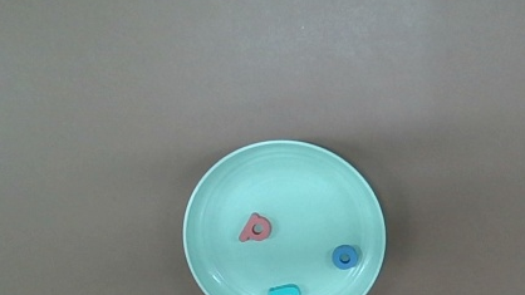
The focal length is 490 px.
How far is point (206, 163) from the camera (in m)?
0.486
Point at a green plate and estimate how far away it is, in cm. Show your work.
Location: (284, 229)
Edges: (184, 236), (384, 236)
Span in pixels = 384 − 184 = 200 px
Actual span ≈ 19.9 cm
Distance from the camera = focal length × actual span ÷ span in pixels = 490 × 19.9 ÷ 200 = 48.8 cm
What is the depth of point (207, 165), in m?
0.487
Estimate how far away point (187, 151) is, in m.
0.483
